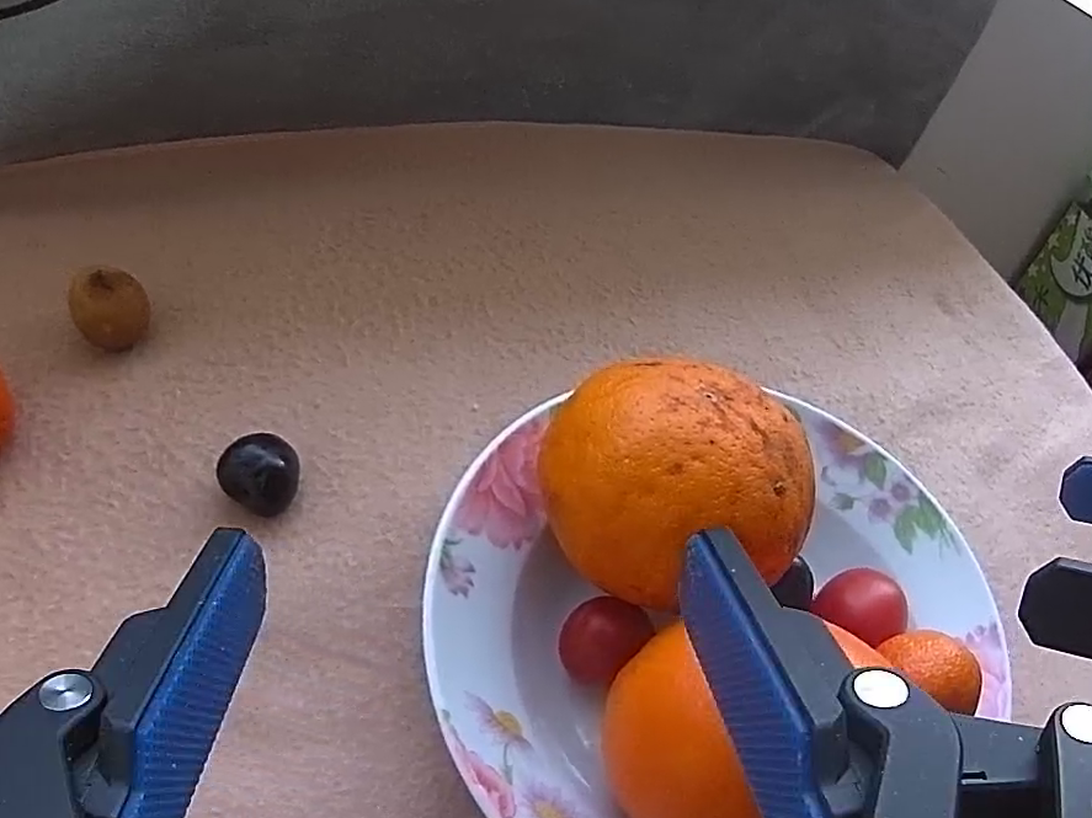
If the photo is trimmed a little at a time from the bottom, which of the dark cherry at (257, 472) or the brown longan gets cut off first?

The dark cherry.

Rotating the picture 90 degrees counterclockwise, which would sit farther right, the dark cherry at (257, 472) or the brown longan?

The dark cherry.

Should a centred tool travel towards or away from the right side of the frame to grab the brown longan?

Away from.

